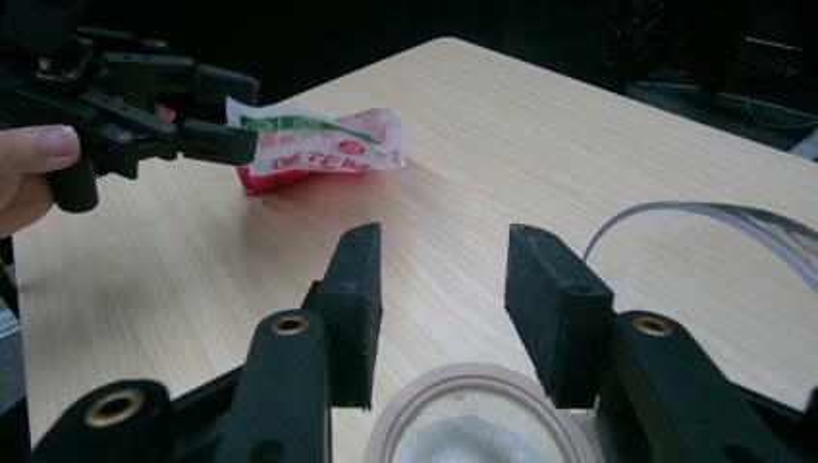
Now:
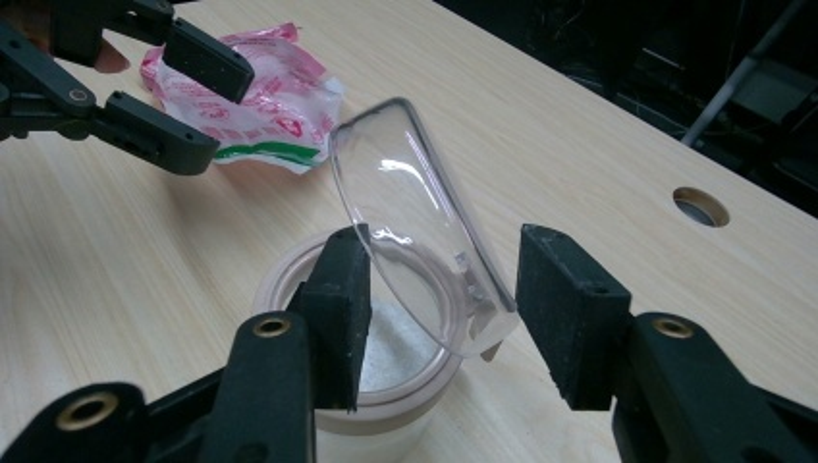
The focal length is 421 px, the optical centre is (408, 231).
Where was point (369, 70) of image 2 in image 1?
[445, 140]
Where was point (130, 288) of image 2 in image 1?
hidden
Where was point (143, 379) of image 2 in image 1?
out of view
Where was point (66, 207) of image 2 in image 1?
[187, 324]
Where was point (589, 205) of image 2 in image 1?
[714, 263]
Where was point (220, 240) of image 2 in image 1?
hidden
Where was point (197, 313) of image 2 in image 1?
hidden
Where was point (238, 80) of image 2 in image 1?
moved
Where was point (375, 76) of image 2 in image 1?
[451, 146]
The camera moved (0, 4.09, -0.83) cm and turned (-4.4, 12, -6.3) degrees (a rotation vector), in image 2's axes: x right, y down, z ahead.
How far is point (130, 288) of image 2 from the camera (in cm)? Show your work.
Same point in image 1: hidden, so can't triangulate
Depth ~ 24.7 cm
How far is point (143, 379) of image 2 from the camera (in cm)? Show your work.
Same point in image 1: out of view, so can't triangulate
Depth ~ 21.5 cm
